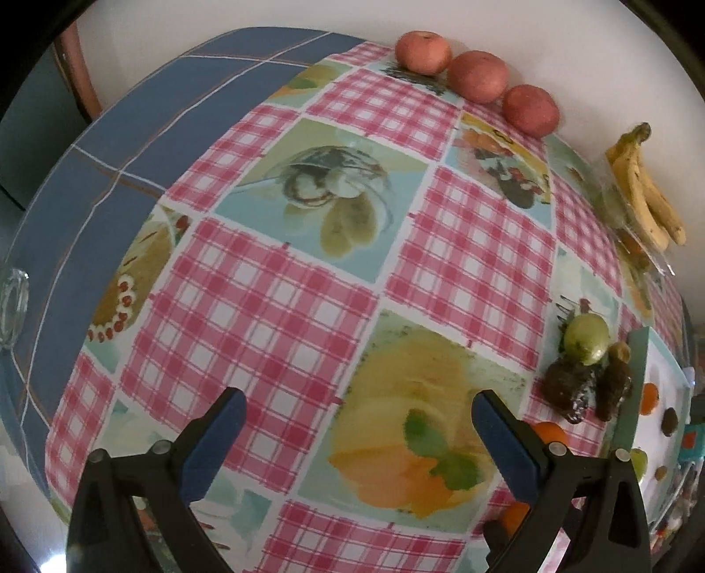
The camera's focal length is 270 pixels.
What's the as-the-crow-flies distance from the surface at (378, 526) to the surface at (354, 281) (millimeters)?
144 mm

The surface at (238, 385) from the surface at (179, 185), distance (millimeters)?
148 mm

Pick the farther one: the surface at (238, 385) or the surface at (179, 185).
the surface at (179, 185)

